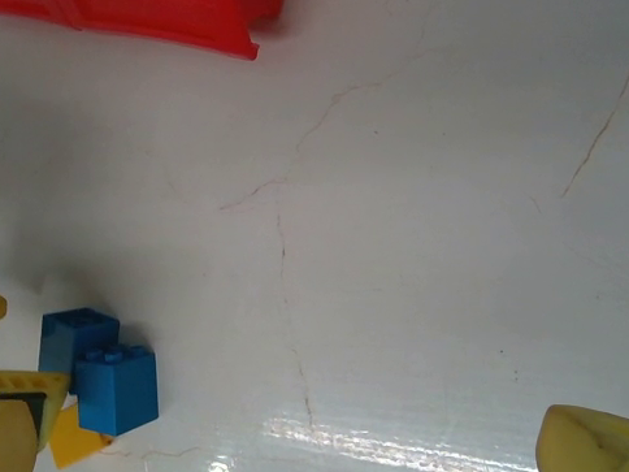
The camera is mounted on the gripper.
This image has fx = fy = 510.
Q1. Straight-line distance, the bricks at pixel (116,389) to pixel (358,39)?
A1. About 0.213m.

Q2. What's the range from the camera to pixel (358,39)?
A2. About 0.228m.

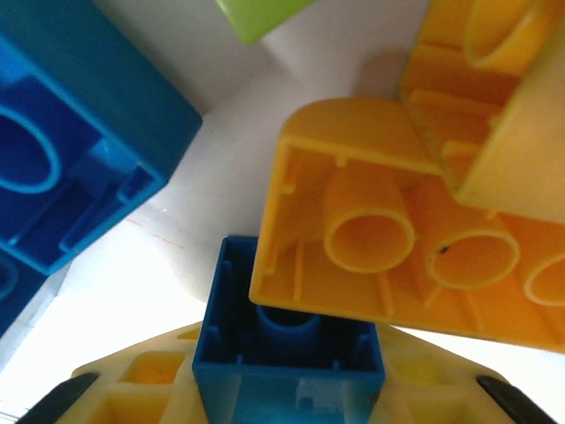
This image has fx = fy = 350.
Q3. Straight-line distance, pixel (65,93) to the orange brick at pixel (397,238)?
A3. About 0.046m.

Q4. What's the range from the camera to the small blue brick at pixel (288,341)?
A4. About 0.067m.

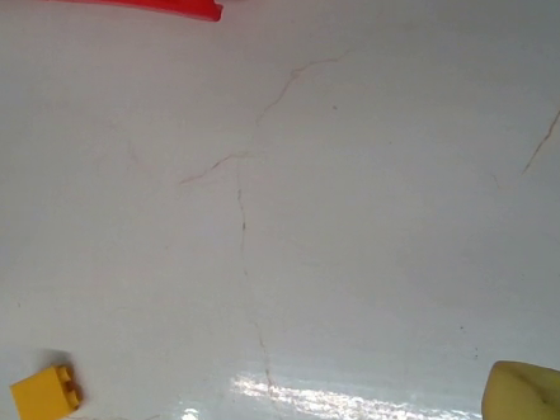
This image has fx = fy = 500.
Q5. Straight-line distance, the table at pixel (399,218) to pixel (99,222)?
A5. About 0.178m.

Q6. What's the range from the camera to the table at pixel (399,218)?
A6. About 0.210m.

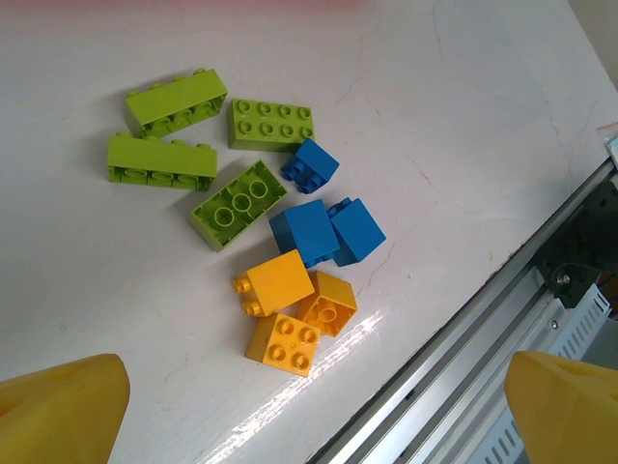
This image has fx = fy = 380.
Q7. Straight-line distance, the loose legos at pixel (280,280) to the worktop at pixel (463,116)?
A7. About 0.288m.

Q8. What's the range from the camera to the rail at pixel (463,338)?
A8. About 0.346m.

